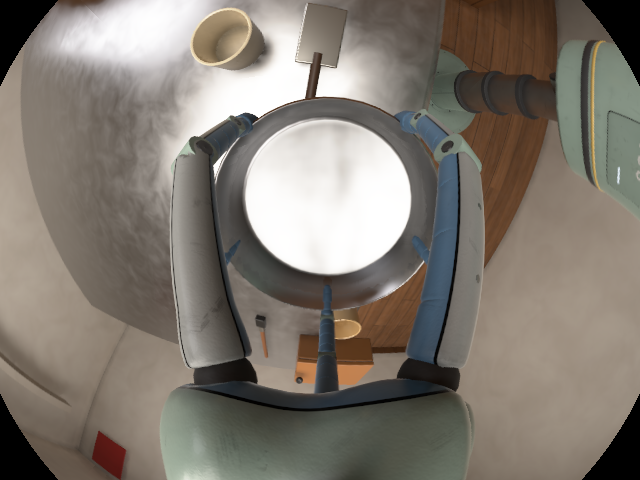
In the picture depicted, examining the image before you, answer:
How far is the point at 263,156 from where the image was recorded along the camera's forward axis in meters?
0.169

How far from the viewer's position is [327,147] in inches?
6.50

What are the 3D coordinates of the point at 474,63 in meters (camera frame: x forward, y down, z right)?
(0.711, -1.040, 0.911)

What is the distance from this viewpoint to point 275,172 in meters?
0.177

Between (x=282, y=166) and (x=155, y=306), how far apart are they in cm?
81.6

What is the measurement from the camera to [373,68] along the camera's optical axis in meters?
0.247

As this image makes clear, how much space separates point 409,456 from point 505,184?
1.829 m

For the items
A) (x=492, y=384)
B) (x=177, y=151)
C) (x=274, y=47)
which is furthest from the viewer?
(x=492, y=384)

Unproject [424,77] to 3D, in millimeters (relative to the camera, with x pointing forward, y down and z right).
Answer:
(246, -262, 169)

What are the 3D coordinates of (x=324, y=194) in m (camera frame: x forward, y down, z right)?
(0.186, -0.040, 0.004)

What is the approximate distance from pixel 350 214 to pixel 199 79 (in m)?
0.342

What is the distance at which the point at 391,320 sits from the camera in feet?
6.643

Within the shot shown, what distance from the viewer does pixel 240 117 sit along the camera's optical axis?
109 millimetres

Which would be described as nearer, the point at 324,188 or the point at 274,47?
the point at 324,188

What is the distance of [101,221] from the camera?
16.05 inches

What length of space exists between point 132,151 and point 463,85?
3.067 feet

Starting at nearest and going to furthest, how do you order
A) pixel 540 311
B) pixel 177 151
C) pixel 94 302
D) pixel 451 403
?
pixel 451 403 → pixel 177 151 → pixel 94 302 → pixel 540 311

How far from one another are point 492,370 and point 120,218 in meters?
2.480

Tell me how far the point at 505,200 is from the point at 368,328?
1.799 meters

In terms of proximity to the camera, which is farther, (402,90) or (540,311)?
(540,311)

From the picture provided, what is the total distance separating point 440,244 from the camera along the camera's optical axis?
4.7 centimetres

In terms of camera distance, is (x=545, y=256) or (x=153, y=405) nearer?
(x=545, y=256)

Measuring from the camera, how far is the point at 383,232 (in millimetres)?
204
